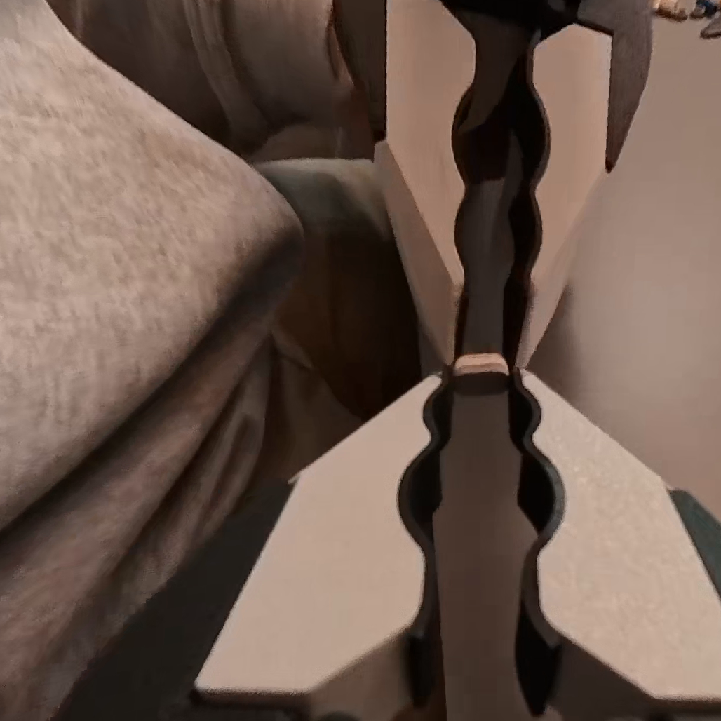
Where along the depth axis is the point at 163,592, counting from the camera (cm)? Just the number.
7.9

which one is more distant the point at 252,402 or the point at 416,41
point at 252,402

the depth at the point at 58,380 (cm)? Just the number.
14.4

